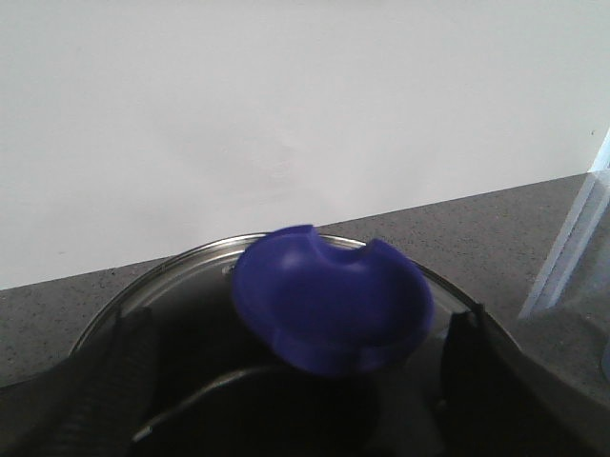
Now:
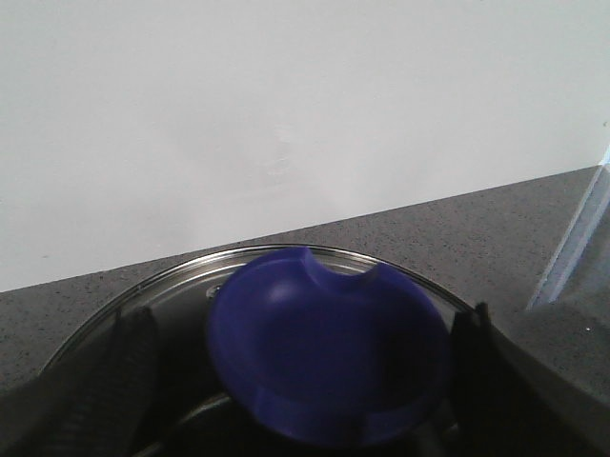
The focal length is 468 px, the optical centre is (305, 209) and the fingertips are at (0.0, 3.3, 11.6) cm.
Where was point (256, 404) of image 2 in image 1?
[274, 340]
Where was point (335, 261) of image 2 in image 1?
[336, 242]
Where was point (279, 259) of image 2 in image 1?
[289, 234]
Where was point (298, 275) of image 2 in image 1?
[305, 248]
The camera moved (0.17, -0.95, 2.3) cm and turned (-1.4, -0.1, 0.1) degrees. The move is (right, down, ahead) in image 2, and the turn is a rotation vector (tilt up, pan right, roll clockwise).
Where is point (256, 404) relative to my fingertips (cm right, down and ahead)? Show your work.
Same point in image 1: (274, 340)
Lens distortion: small
With the camera's turn undone = (274, 340) rotated by (1.4, 0.1, -0.1) degrees = (275, 328)
Parallax in y = 328 - 404 = -76 px
Pixels from centre = 328 - 209 = 119 px
Depth = (focal length * move down - pixels from centre * move ahead) / parallax = (468 * (-0.95) - 119 * 2.3) / (-76) = (-444.6 - 273.7) / (-76) = -718.3 / (-76) = 9.5 cm
Right of the camera = (x - centre x) * depth / focal length = (256 - 305) * 9.5 / 468 = -1.0 cm
Down from the camera = (y - centre y) * depth / focal length = (404 - 209) * 9.5 / 468 = 4.0 cm
From the fingertips = (right, down, depth) - fingertips = (-1.0, 4.0, 9.5) - (0.0, 3.3, 11.6) = (-1.0, 0.7, -2.1) cm
Is that point where the fingertips would close? yes
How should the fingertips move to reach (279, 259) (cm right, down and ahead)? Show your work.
Same point in image 1: (289, 234)
Lens distortion: small
With the camera's turn undone = (289, 234) rotated by (1.4, 0.1, -0.1) degrees = (290, 223)
Parallax in y = 223 - 259 = -36 px
Pixels from centre = 223 - 209 = 14 px
Depth = (focal length * move down - pixels from centre * move ahead) / parallax = (468 * (-0.95) - 14 * 2.3) / (-36) = (-444.6 - 32.2) / (-36) = -476.8 / (-36) = 13.2 cm
Right of the camera = (x - centre x) * depth / focal length = (279 - 305) * 13.2 / 468 = -0.7 cm
Down from the camera = (y - centre y) * depth / focal length = (259 - 209) * 13.2 / 468 = 1.4 cm
From the fingertips = (right, down, depth) - fingertips = (-0.7, 1.4, 13.2) - (0.0, 3.3, 11.6) = (-0.7, -1.9, 1.6) cm
Is that point where the fingertips would close? no
